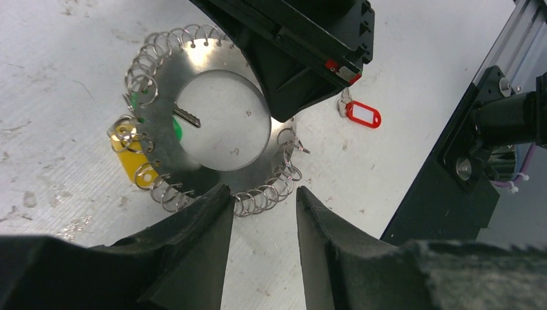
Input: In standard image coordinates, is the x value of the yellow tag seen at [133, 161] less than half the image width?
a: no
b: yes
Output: b: yes
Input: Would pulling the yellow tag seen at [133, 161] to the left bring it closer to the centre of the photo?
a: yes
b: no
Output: b: no
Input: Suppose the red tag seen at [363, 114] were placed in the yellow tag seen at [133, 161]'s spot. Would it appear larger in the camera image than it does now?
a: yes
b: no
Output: a: yes
